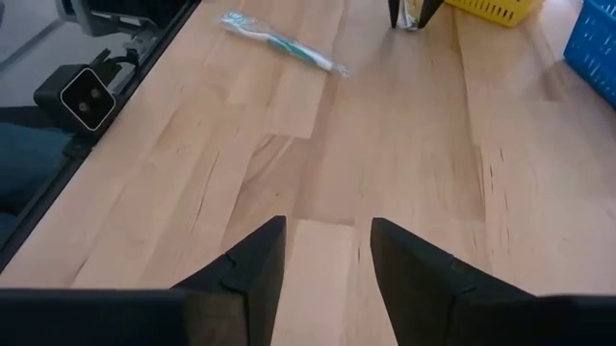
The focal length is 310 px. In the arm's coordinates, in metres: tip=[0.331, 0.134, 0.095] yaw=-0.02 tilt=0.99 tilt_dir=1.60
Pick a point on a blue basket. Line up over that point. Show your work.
Blue basket: pixel (591, 46)
Spot straight below the gripper: (332, 305)
Error right in the picture ~ 0.246 m
Error up in the picture ~ 0.216 m
Picture right, in the arm's axes = (cos(yaw), sin(yaw)) = (cos(-0.02), sin(-0.02)) = (1.000, -0.020)
Picture up, in the arm's axes = (-sin(yaw), cos(yaw)) = (0.020, 1.000)
Move = error right * picture right + error up * picture up = 0.246 * (1.000, -0.020) + 0.216 * (0.020, 1.000) = (0.250, 0.211) m
Target = tip + move = (0.331, 0.134) + (0.250, 0.211) = (0.581, 0.345) m
Length of the move = sqrt(0.250**2 + 0.211**2) = 0.327 m
Lined up to begin with (within 0.02 m)? 0.327 >= 0.02, so no
